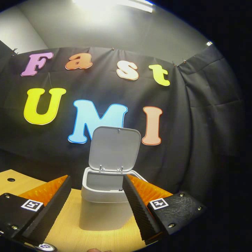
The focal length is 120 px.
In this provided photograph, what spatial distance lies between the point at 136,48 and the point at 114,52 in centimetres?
30.3

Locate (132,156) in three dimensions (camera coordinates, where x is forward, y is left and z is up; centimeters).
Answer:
(46.1, -3.2, -14.4)

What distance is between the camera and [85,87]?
2.267 ft

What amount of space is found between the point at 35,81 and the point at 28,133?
45.1cm

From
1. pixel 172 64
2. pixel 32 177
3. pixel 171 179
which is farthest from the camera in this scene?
pixel 172 64

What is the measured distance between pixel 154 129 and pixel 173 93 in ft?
1.399

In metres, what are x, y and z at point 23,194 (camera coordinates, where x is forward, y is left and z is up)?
(0.051, 0.092, -0.079)

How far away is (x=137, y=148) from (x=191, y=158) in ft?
2.066

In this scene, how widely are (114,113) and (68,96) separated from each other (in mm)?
336

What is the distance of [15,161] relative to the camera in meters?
0.448

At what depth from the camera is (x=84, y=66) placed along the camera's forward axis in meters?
0.719

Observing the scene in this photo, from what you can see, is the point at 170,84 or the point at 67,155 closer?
the point at 67,155

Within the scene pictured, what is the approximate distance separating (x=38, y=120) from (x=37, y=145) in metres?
0.190

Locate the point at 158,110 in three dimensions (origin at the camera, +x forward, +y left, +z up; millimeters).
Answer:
(823, -251, 129)

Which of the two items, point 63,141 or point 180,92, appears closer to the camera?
point 63,141

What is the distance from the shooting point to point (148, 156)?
0.750 meters

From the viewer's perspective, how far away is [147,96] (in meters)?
0.816

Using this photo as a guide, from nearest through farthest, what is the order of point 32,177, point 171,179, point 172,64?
1. point 32,177
2. point 171,179
3. point 172,64

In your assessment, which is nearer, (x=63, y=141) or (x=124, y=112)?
(x=63, y=141)

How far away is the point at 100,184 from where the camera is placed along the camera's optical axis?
42.5cm

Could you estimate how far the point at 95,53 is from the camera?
0.769 m

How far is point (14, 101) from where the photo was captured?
486mm

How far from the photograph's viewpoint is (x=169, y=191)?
75.0cm
